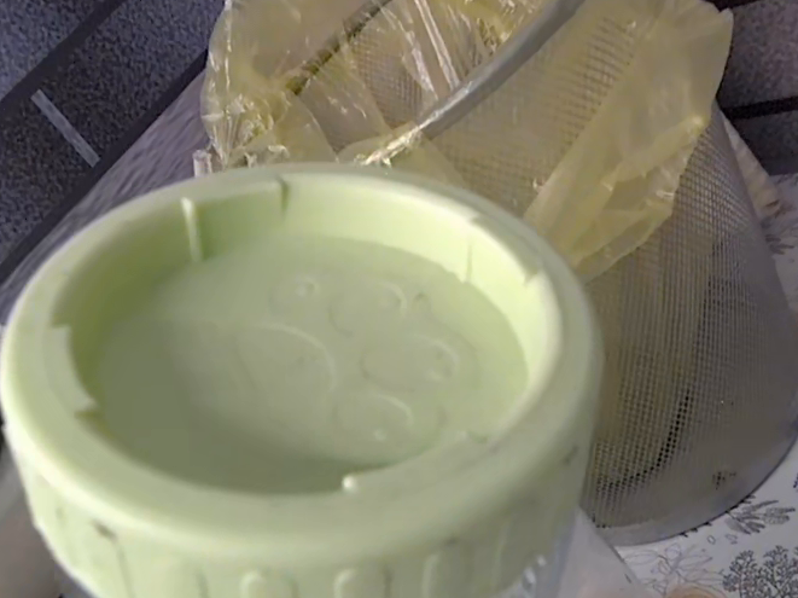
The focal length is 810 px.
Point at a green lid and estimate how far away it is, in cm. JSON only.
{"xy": [300, 358], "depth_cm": 11.5}
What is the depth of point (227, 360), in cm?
11.5
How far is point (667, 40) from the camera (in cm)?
30.6
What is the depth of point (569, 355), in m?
0.104
